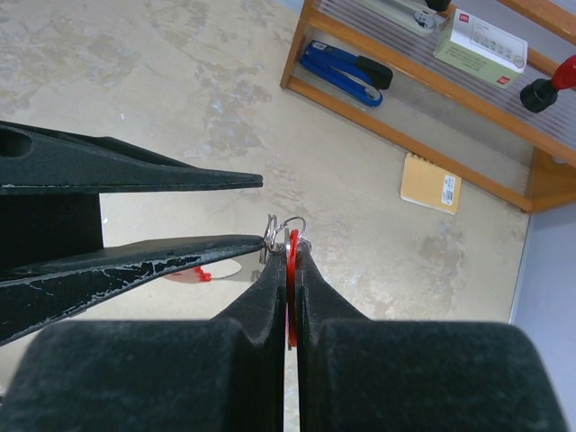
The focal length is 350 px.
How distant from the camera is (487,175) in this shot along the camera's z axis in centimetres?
63.0

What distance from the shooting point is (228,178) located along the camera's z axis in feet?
0.43

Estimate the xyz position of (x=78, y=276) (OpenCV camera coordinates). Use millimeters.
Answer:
(-67, 17, 109)

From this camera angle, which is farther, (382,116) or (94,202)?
(382,116)

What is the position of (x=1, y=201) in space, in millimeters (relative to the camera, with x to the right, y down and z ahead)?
(-98, -7, 116)

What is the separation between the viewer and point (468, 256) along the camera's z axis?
0.58 m

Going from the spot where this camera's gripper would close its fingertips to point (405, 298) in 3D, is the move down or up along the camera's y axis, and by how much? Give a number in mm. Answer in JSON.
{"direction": "down", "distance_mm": 103}

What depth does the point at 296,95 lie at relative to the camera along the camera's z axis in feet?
1.92

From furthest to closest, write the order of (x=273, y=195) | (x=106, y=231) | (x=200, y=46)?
(x=200, y=46) > (x=273, y=195) > (x=106, y=231)

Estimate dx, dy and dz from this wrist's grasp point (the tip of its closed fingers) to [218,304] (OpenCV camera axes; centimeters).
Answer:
(-10.2, 9.8, 33.2)

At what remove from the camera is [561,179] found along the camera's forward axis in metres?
0.57

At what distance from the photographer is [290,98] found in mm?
582

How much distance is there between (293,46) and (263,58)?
0.395ft

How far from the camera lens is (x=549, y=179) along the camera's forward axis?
0.60 m

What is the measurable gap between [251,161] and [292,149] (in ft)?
0.23

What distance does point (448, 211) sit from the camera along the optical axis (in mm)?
590

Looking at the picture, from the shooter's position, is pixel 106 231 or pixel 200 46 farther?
pixel 200 46

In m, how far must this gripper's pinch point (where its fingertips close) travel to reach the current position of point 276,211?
0.38

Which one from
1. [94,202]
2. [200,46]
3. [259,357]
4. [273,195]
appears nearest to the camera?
[259,357]

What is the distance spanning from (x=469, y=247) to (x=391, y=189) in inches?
6.42

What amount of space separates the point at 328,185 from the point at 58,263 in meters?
0.47

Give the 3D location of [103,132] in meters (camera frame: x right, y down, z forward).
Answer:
(-0.274, -0.126, 0.503)

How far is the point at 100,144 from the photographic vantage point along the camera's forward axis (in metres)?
0.15

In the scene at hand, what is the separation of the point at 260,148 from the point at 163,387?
53.5 cm

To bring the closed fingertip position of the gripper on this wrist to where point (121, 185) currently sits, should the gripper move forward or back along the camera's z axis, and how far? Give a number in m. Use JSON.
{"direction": "back", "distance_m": 0.037}

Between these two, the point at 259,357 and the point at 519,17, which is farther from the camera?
the point at 519,17
